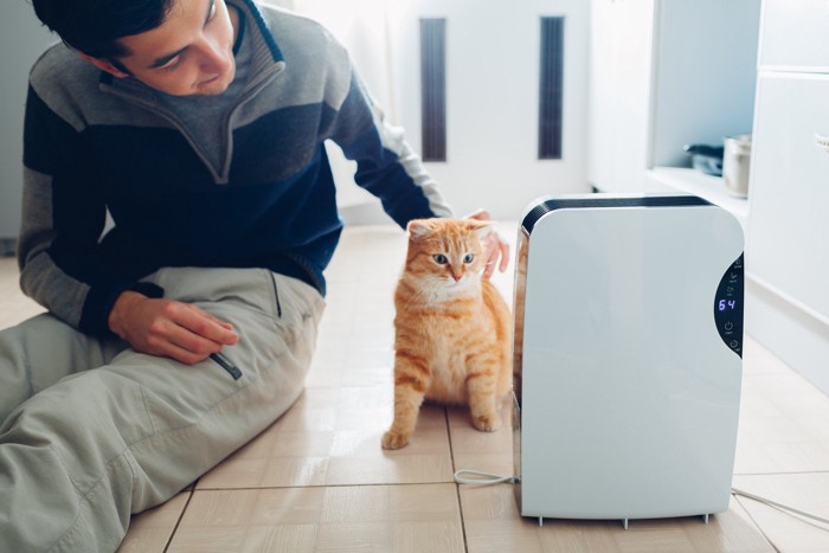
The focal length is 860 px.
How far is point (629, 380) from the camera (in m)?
1.01
